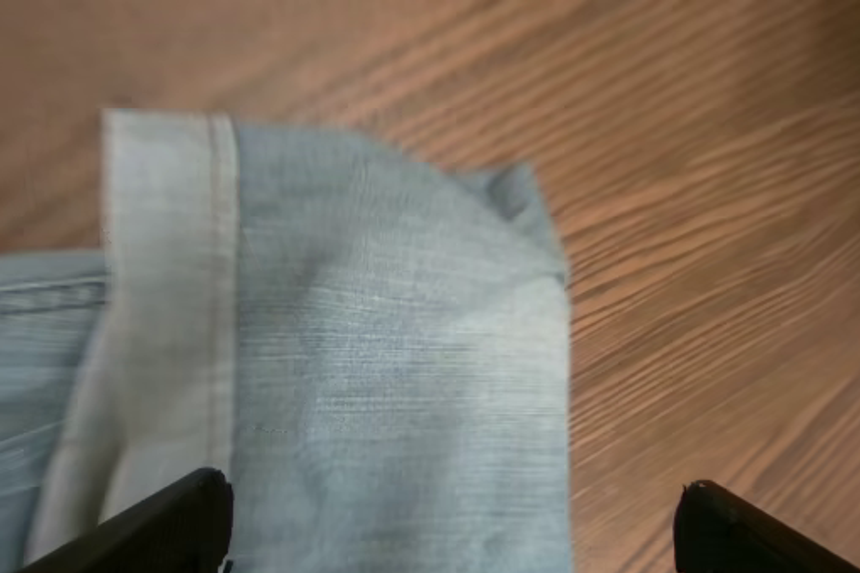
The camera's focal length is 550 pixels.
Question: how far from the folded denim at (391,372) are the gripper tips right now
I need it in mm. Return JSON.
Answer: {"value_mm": 109}

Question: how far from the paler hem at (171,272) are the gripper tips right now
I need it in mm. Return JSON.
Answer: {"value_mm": 117}

